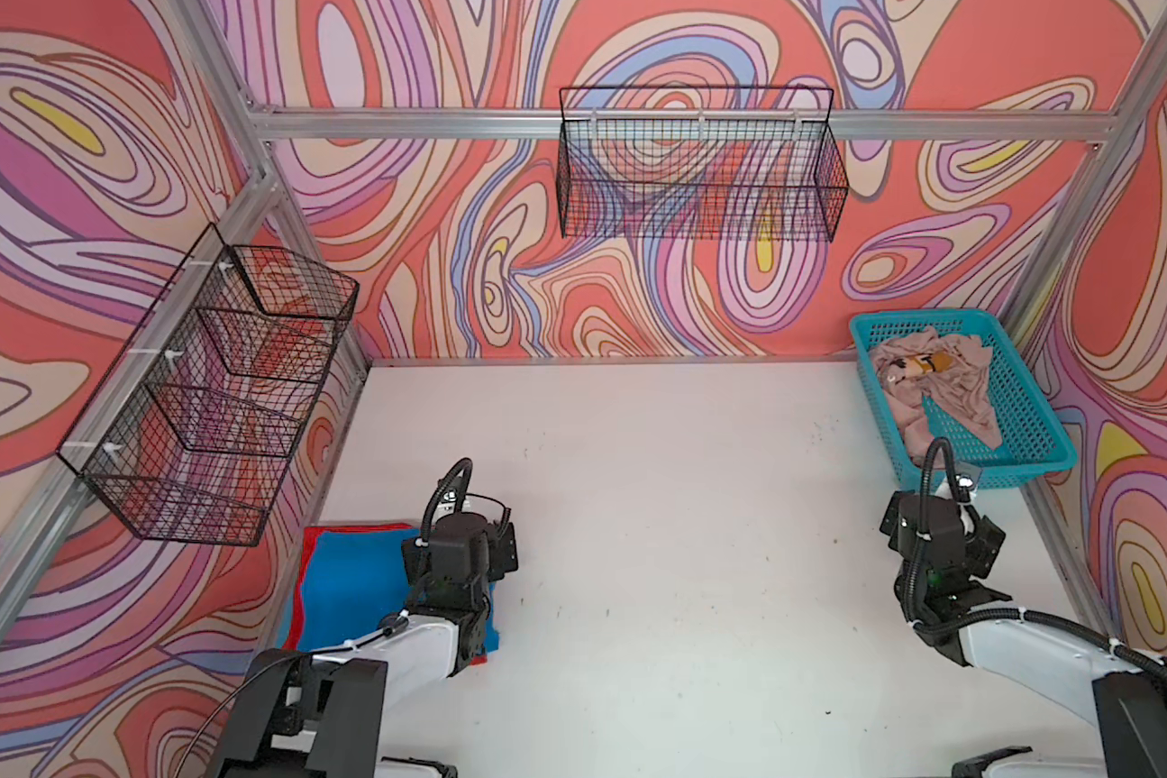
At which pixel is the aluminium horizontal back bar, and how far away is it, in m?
(264, 117), 0.895 m
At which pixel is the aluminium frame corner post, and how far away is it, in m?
(1110, 170), 0.973 m
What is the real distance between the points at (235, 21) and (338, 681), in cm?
84.0
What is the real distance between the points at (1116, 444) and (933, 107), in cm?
55.0
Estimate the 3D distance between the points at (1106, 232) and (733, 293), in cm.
57.3
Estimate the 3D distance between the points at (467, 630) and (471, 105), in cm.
71.1
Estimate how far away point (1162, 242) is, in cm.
86.6
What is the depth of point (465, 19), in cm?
85.3
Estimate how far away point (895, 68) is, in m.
0.910
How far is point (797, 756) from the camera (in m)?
0.818
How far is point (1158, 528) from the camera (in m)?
0.870
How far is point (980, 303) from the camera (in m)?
1.200
